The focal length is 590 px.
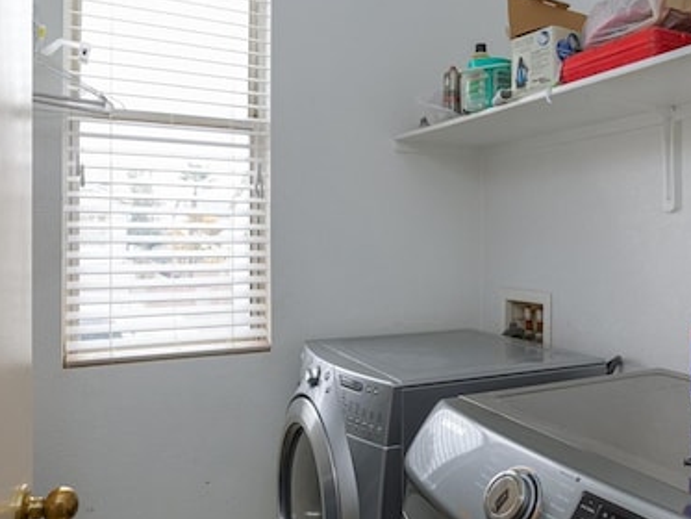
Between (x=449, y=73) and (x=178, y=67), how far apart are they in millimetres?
911

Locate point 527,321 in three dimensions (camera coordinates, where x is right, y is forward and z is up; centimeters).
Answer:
(67, 211, -23)

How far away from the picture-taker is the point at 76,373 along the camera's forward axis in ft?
6.17

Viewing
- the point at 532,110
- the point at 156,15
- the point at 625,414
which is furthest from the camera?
the point at 156,15

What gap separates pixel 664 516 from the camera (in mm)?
708

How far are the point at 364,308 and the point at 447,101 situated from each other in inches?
32.0

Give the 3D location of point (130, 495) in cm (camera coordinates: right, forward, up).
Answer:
(-66, 194, -74)

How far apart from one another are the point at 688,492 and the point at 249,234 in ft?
5.19

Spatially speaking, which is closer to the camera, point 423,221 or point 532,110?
point 532,110

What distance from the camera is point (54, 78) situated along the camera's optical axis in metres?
1.81

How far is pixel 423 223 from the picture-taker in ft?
7.49

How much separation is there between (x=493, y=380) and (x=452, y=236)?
940 millimetres

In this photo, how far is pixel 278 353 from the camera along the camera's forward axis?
82.1 inches

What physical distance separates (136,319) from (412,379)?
97 cm

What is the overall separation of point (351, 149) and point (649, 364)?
124 cm

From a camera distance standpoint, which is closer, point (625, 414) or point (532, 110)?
point (625, 414)

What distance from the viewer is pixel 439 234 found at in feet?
7.59

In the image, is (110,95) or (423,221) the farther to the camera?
(423,221)

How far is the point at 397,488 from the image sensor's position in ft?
4.60

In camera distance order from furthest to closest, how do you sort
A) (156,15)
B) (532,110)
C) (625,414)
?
(156,15), (532,110), (625,414)

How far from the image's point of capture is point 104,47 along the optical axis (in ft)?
6.24

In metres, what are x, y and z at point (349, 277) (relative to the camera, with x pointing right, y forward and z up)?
(0.02, 2.18, -0.06)

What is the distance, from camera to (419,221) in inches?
89.7
